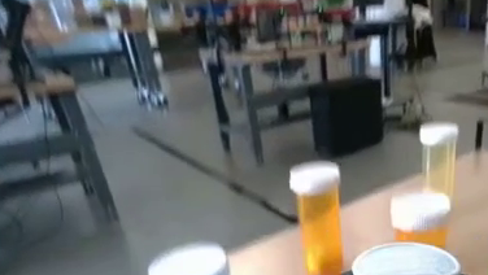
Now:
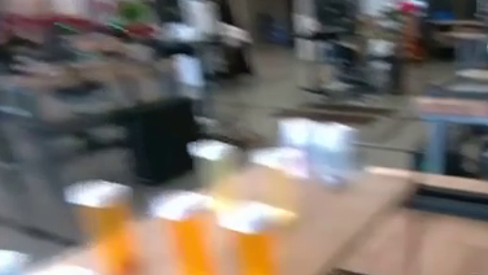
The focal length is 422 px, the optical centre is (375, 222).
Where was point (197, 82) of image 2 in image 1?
[381, 62]
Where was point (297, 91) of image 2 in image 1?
[478, 76]
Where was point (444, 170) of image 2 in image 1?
out of view
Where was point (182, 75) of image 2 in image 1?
[371, 56]
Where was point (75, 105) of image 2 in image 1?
[277, 80]
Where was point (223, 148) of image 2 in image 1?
[452, 132]
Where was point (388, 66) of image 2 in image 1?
out of view
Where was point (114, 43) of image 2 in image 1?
[315, 25]
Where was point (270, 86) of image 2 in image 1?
[447, 69]
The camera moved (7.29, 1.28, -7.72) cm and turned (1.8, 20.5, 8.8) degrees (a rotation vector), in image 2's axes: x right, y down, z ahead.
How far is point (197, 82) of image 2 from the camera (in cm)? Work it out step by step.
Same point in image 1: (381, 62)
Lens distortion: small
Without the rotation = (381, 62) rotated by (-1.8, -20.5, -8.8) degrees = (199, 79)
Disparity in y = 79 - 82 = -3 px, too small to triangulate
Depth ≈ 418.8 cm
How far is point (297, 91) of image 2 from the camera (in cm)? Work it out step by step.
Same point in image 1: (478, 76)
Lens distortion: small
Without the rotation = (478, 76) rotated by (-1.8, -20.5, -8.8) degrees = (303, 90)
Disparity in x = 303 - 297 = 6 px, too small to triangulate
Depth ≈ 548.2 cm
